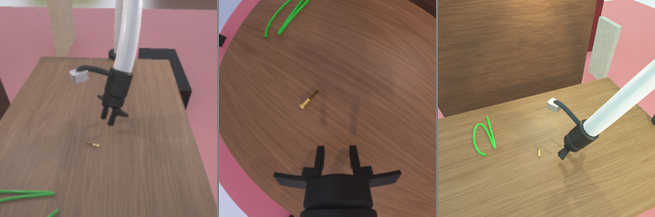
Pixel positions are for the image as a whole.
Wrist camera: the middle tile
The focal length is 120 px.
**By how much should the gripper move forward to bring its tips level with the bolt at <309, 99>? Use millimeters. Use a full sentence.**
The fingertips would draw level with the bolt at <309, 99> after a forward move of 42 millimeters.

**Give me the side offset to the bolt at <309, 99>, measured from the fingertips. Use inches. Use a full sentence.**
The lateral offset of the bolt at <309, 99> from the gripper fingertips is 1.5 inches left.

